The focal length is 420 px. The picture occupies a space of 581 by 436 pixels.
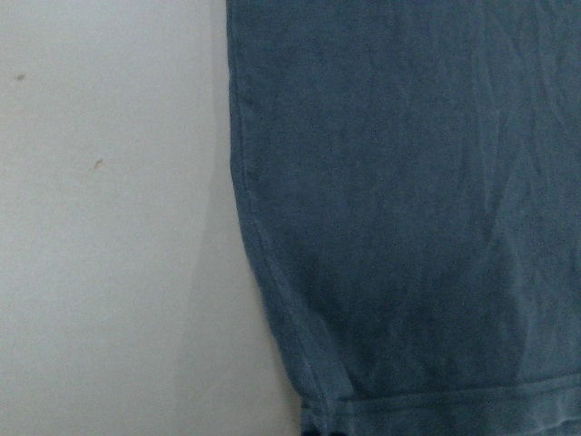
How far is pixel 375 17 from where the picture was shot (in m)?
0.228

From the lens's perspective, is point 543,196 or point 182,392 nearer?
point 182,392

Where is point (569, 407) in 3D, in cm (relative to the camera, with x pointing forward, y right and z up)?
(20.9, 13.9, -9.3)

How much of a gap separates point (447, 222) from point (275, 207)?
9.0 centimetres

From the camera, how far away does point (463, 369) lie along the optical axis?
7.95 inches

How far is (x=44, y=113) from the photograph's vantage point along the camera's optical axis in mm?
170

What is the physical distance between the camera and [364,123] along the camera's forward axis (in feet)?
0.705

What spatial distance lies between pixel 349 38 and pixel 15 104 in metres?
0.158

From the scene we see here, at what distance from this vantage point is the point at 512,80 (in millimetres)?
246

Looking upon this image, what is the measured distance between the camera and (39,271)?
6.18 inches

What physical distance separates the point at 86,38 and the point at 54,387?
14.1 centimetres

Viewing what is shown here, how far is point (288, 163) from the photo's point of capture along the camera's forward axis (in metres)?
0.196

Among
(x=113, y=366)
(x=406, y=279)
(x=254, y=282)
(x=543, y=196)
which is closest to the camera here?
(x=113, y=366)

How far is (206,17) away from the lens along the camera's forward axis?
0.199m

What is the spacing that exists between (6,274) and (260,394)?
105mm

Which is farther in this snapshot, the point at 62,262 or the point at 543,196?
the point at 543,196

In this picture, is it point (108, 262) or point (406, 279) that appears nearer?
point (108, 262)

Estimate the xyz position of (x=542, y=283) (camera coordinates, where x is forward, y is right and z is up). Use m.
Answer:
(0.225, 0.134, -0.034)

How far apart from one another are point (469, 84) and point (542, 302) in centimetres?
12.4

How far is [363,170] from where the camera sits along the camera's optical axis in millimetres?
209

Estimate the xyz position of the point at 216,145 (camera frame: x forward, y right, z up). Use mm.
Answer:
(186, -33, 33)

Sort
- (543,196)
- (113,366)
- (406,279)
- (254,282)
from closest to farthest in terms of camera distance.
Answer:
(113,366) < (254,282) < (406,279) < (543,196)

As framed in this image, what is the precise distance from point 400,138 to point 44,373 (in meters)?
0.187
